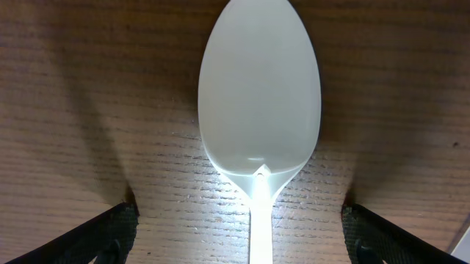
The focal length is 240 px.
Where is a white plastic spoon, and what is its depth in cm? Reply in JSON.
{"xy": [260, 100], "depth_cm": 7.0}
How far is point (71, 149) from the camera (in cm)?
8.4
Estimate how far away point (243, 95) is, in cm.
7.0
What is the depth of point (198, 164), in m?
0.09
